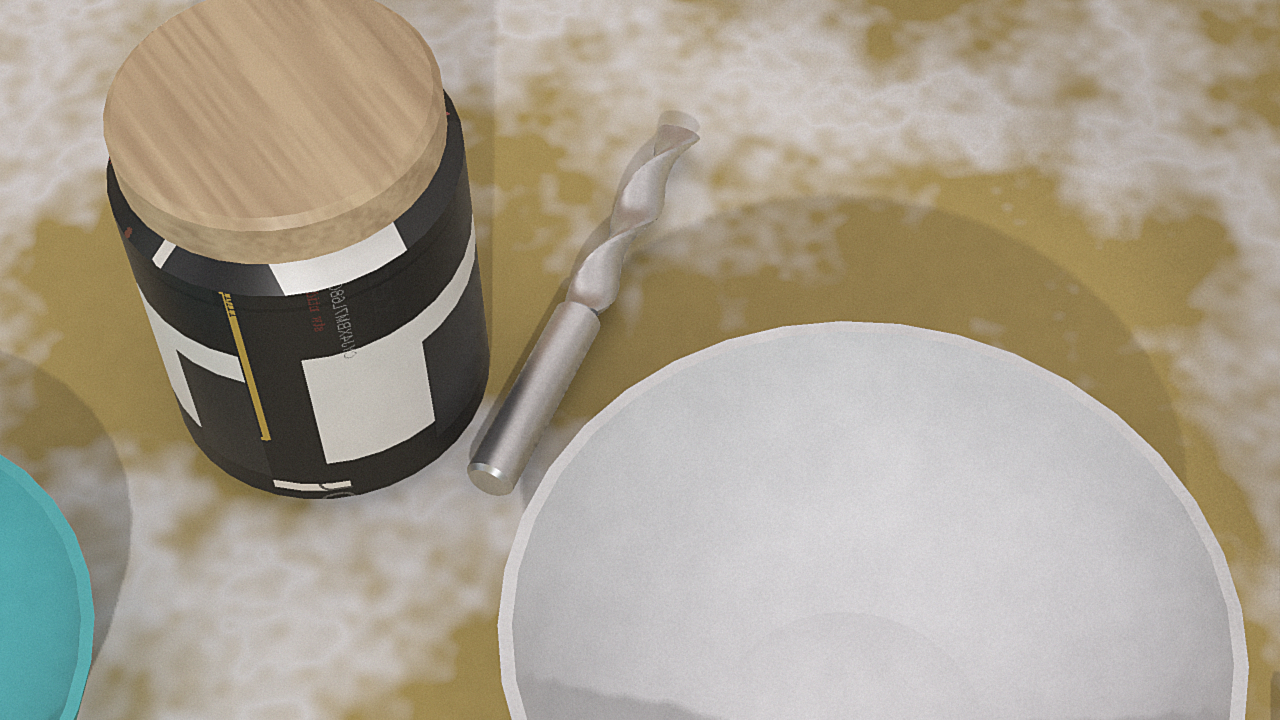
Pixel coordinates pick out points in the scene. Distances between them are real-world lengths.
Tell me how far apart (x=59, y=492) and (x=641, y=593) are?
6.11 inches

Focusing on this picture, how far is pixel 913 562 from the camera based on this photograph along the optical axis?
487 mm

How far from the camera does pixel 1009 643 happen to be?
0.475 metres

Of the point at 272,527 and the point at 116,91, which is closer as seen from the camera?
the point at 116,91

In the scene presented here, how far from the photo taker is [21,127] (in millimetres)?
587

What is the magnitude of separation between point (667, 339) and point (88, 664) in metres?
0.176

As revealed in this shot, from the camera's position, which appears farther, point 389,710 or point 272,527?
point 272,527

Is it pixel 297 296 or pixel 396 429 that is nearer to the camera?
pixel 297 296

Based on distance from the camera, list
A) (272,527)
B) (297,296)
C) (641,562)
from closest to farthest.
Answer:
(297,296), (641,562), (272,527)

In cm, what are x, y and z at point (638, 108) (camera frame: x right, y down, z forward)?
(0.0, -7.4, 58.9)

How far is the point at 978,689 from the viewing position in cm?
47.2

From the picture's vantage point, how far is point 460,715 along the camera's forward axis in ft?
1.555

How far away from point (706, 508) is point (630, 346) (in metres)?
0.072

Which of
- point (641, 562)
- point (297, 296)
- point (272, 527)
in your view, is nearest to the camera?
point (297, 296)

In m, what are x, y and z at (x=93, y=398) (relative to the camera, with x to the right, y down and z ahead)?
(-0.144, 0.010, 0.530)

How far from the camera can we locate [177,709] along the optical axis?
0.476 metres

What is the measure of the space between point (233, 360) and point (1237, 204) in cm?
28.5

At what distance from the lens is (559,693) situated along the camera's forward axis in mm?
440

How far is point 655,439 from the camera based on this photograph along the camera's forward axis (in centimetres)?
46.7

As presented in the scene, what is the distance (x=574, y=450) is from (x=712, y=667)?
6.7 centimetres

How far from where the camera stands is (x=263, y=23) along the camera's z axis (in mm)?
458

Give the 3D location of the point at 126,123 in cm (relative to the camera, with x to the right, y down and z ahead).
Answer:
(-11.2, -5.2, 44.0)

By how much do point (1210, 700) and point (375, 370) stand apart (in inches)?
7.84
